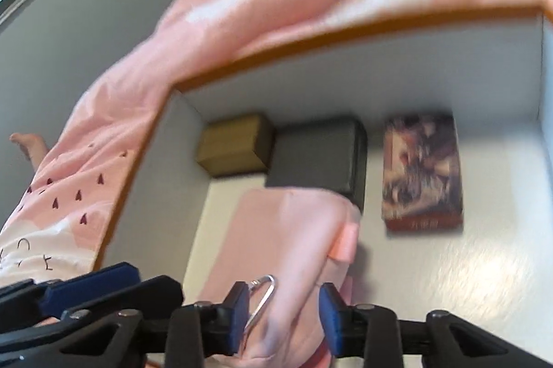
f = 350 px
(1) Planning a pinch grasp: is the tan box at pixel (236, 150) narrower than the 0.13 meters finger gap? Yes or no?
Solution: yes
(2) Tell me the distance from the viewpoint to the patterned box at pixel (422, 171).
Solution: 0.230 meters
(3) For the silver carabiner and the tan box at pixel (236, 150), which is farther from the camera?
Solution: the tan box
(4) Is the dark grey box at pixel (318, 162) nearer the camera than the pink pouch, or is it the reverse?
Solution: the pink pouch
